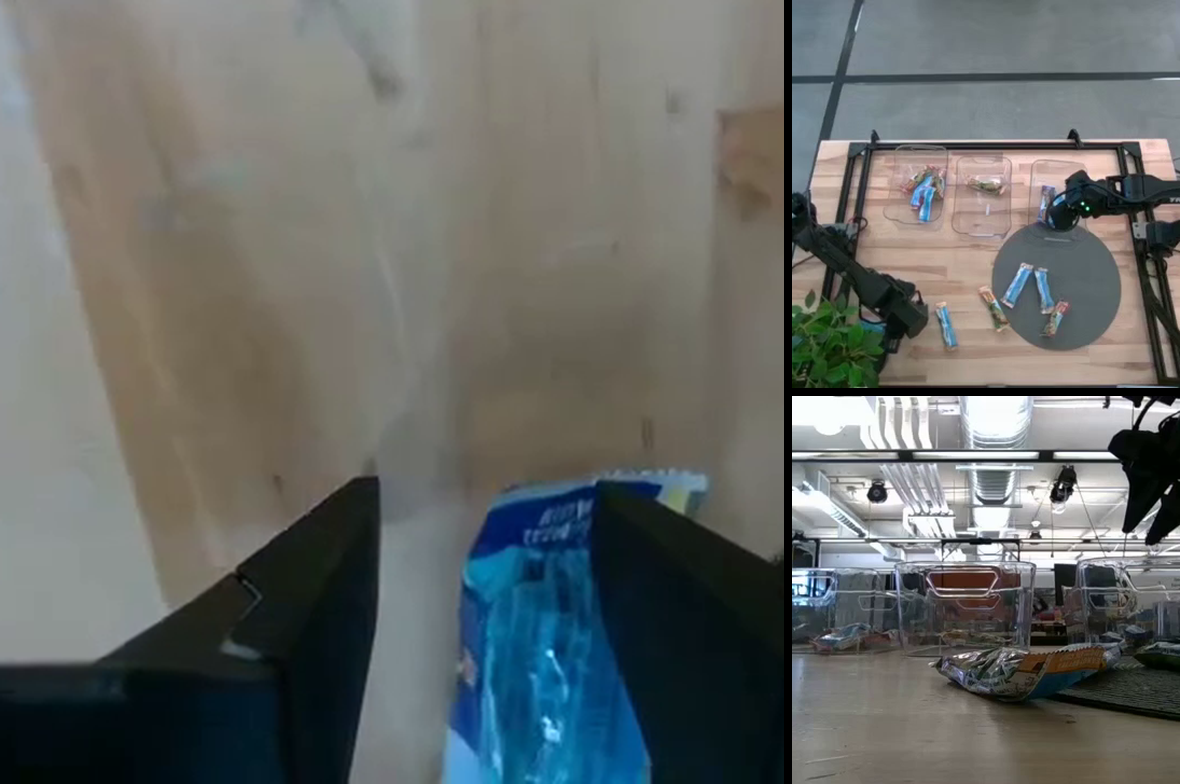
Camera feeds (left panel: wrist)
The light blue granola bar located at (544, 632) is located 1.9 centimeters from the end effector's fingertips.
